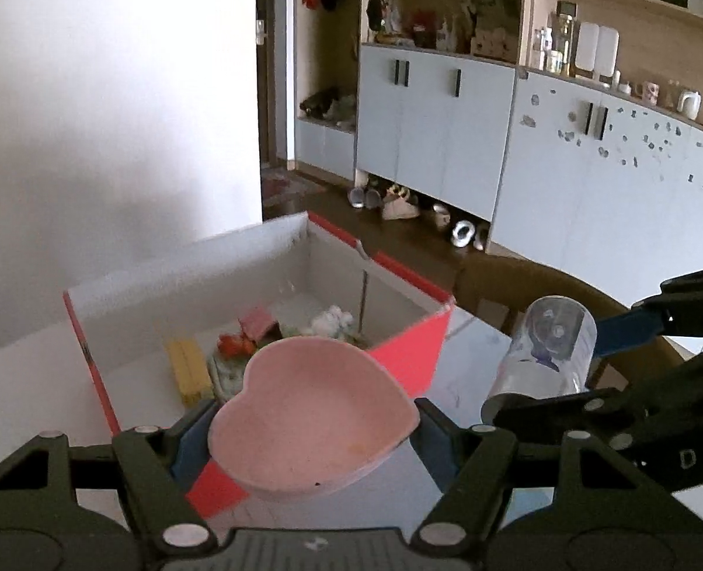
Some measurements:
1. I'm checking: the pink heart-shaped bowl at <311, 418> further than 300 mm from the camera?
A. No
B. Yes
A. No
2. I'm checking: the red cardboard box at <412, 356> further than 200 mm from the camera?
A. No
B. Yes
B. Yes
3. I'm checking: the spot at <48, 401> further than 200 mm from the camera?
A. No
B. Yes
B. Yes
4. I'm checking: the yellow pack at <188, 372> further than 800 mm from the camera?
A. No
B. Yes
A. No
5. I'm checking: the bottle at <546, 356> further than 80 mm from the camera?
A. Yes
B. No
A. Yes
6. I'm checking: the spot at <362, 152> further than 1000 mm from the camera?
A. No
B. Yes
B. Yes
